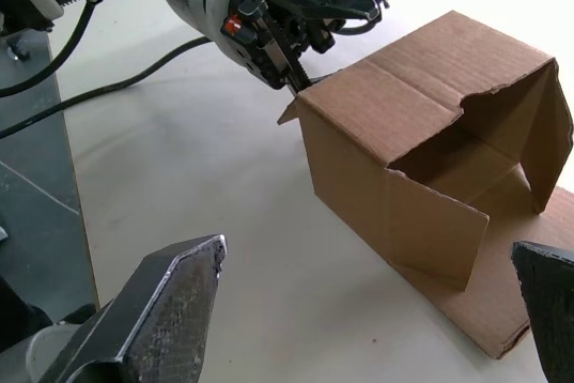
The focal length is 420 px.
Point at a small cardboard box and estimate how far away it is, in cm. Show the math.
Pixel: (461, 82)
Opposite edges: (376, 251), (557, 68)
Size in the image = sqrt((557 - 376)^2 + (251 - 68)^2) = 257 px
Actual size ≈ 11.2 cm
Depth = focal length * actual size / size in the image = 420 * 11.2 / 257 = 18.3 cm
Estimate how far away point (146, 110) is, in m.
0.303
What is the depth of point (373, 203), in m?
0.178
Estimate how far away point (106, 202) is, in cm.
25.1
